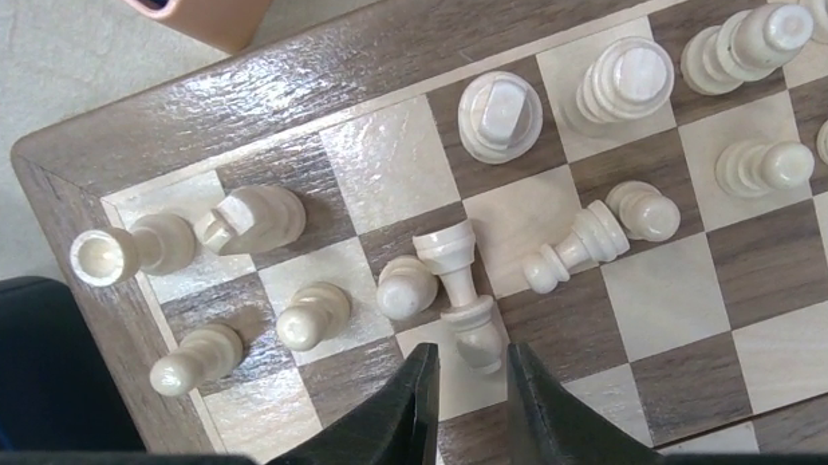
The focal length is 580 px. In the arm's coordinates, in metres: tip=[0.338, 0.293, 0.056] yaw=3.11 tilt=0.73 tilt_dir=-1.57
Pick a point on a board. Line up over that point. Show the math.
Board: at (812, 328)
Where the gripper would land: (473, 343)
Error right in the picture: about 0.097 m
Error up in the picture: about 0.002 m
Picture right, in the arm's axes = (cos(yaw), sin(yaw)) = (cos(3.11), sin(3.11)) = (-1.000, 0.032)
Picture up, in the arm's axes = (-sin(yaw), cos(yaw)) = (-0.032, -1.000)
Move = error right * picture right + error up * picture up = 0.097 * (-1.000, 0.032) + 0.002 * (-0.032, -1.000) = (-0.097, 0.001) m
Goal = tip + move = (0.338, 0.293) + (-0.097, 0.001) = (0.241, 0.294) m
Length of the move = sqrt((-0.097)^2 + 0.001^2) = 0.097 m
Lined up before the move (within 0.02 m)? 0.097 >= 0.02, so no
